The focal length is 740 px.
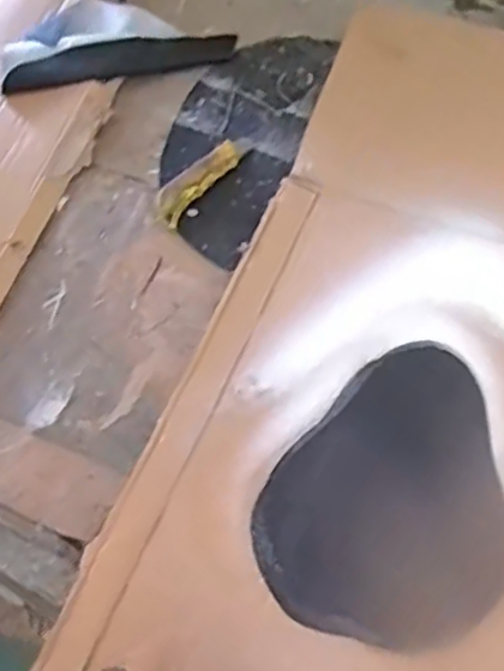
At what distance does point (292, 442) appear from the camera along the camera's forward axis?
717 millimetres

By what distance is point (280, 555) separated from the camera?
67.3cm

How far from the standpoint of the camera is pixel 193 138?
0.88 metres

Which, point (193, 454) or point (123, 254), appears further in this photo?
point (123, 254)

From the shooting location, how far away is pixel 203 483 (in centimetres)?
70.5

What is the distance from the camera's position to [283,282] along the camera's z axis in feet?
2.55

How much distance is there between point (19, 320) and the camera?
30.58 inches

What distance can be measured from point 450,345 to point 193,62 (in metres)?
0.47

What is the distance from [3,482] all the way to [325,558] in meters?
0.32

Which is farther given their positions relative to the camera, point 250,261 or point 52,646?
point 250,261

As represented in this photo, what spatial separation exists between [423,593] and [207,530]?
7.97 inches

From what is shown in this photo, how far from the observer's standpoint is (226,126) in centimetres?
88.4

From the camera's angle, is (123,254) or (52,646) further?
(123,254)

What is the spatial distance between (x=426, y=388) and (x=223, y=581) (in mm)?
260

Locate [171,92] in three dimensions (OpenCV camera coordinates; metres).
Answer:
(-0.099, -0.297, 0.893)

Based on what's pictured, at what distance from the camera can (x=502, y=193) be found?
787 mm

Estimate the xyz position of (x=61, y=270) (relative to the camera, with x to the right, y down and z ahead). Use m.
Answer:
(-0.208, -0.072, 0.804)

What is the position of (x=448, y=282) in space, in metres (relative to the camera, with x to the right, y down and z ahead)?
(0.207, -0.056, 0.774)

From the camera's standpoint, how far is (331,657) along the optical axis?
65.2cm

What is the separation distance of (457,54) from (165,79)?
346mm

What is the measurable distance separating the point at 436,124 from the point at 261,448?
40.4 centimetres
